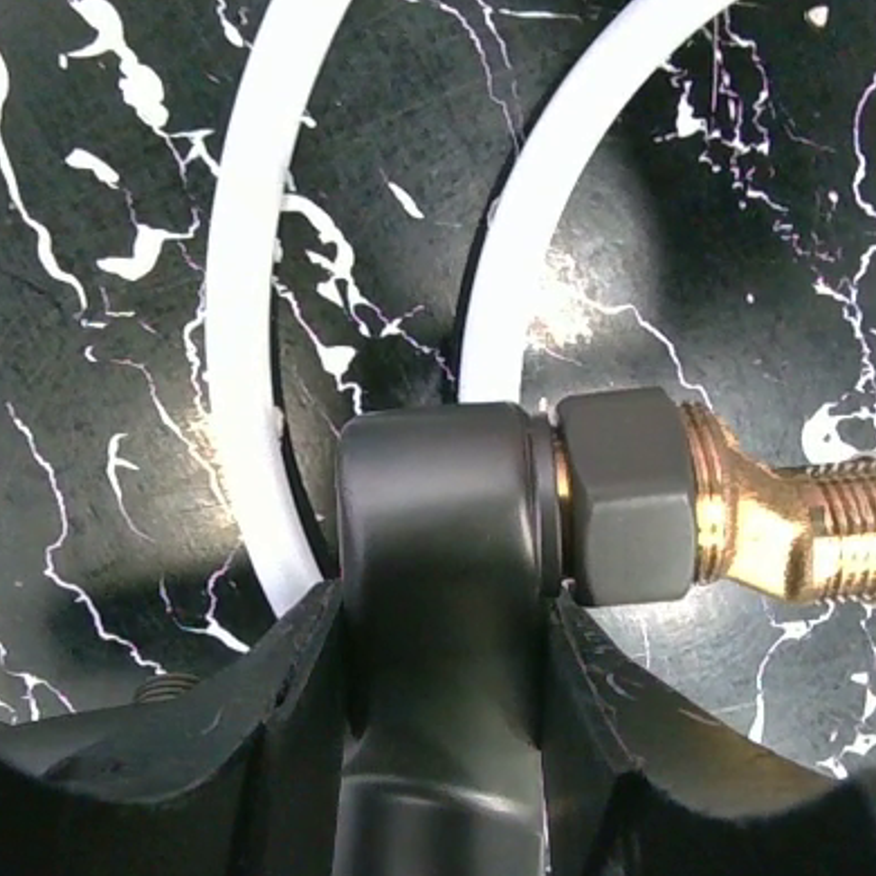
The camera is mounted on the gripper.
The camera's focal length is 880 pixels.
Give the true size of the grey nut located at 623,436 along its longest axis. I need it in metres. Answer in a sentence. Based on the photo, the length of the grey nut located at 623,436 is estimated at 0.027 m.
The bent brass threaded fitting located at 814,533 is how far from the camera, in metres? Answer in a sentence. The estimated depth of the bent brass threaded fitting located at 814,533 from the camera is 0.114 m.
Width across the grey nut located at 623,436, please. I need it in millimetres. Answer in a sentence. The real width of the grey nut located at 623,436 is roughly 15 mm.
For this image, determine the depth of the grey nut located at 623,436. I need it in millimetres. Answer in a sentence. The range from the camera to the grey nut located at 623,436 is 110 mm.
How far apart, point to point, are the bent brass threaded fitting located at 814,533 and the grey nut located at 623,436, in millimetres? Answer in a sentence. The distance from the bent brass threaded fitting located at 814,533 to the grey nut located at 623,436 is 29 mm.
